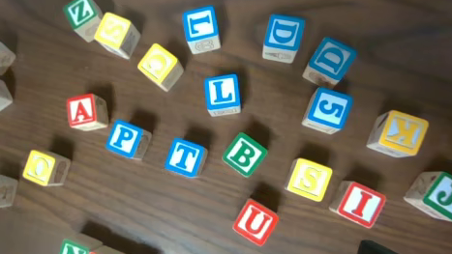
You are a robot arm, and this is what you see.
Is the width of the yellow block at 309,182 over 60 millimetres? nope
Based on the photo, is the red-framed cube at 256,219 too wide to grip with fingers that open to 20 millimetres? yep
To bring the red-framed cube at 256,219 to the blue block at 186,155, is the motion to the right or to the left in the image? left
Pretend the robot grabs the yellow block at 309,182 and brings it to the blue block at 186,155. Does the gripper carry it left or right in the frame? left
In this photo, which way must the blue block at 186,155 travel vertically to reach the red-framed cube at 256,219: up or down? down
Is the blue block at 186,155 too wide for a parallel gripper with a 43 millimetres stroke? nope
